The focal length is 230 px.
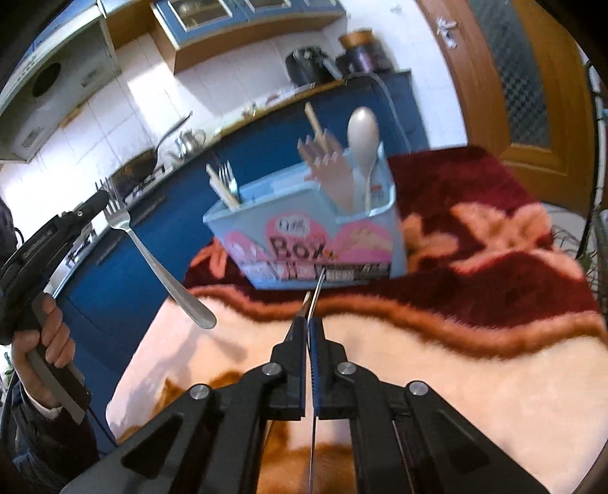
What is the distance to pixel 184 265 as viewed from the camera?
2.434ft

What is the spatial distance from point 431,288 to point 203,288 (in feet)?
1.023

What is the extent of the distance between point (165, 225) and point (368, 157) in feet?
2.306

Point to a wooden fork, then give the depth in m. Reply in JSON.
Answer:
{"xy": [331, 175], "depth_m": 0.149}

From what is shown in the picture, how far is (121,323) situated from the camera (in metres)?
0.652

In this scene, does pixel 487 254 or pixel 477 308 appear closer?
pixel 477 308

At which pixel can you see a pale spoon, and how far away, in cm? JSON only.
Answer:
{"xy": [363, 133], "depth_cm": 17.0}

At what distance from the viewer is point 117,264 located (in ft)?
1.956

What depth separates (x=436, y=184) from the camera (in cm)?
27.6

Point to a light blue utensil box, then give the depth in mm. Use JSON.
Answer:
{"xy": [304, 236], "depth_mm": 198}

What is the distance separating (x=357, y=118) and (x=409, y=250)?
0.144 m

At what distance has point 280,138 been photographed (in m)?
0.764

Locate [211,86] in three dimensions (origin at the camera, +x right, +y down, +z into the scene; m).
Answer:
(-0.506, -0.966, 0.924)

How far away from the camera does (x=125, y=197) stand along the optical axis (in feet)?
2.362

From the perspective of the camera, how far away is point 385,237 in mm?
179

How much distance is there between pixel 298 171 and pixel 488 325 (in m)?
0.218

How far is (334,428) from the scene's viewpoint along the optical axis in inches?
4.96

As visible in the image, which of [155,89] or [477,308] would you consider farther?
[155,89]

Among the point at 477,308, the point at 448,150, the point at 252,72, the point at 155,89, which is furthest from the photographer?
the point at 252,72

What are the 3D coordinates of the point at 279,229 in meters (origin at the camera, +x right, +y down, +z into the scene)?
(-0.022, -0.030, 0.200)

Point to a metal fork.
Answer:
(318,289)
